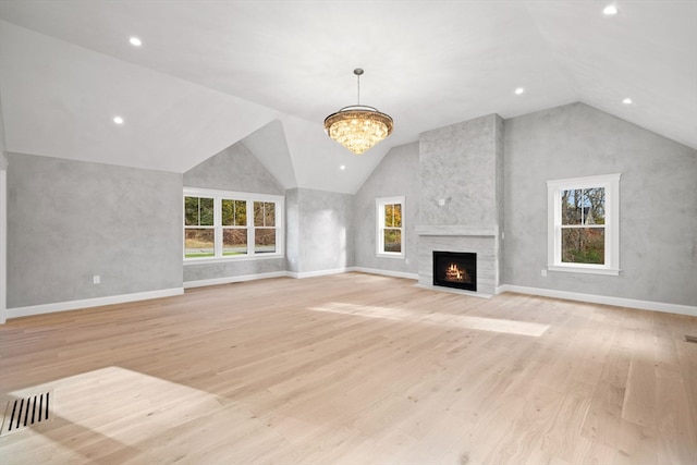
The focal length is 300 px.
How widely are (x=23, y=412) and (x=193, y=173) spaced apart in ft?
17.3

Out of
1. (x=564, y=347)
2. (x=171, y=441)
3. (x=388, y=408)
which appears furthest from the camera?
(x=564, y=347)

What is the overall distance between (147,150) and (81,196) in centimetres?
126

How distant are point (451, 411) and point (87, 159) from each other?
20.6 feet

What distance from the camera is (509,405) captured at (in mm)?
2133

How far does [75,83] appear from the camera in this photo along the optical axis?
3.96m

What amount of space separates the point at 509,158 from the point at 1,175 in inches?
321

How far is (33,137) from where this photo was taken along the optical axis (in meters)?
4.35

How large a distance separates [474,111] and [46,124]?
6.78 meters

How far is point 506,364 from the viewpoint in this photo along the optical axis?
2801 millimetres

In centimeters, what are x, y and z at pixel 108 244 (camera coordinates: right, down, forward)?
(-414, 21, 517)

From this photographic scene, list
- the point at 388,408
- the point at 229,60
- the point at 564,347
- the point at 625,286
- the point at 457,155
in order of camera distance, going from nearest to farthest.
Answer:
the point at 388,408 → the point at 564,347 → the point at 229,60 → the point at 625,286 → the point at 457,155

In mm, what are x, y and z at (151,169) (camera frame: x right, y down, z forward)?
(-3697, -1188, 5641)

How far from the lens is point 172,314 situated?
4.55m

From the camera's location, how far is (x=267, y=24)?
10.3 ft

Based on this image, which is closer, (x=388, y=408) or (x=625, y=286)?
(x=388, y=408)

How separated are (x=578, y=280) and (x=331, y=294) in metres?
4.42

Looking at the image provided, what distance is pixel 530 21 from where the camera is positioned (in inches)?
122

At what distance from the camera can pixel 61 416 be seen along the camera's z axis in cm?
204

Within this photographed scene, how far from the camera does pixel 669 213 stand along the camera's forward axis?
14.7 ft

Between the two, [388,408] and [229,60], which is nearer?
[388,408]

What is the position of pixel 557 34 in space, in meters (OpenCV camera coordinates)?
(2.18, -2.07, 3.13)

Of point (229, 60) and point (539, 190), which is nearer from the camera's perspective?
point (229, 60)
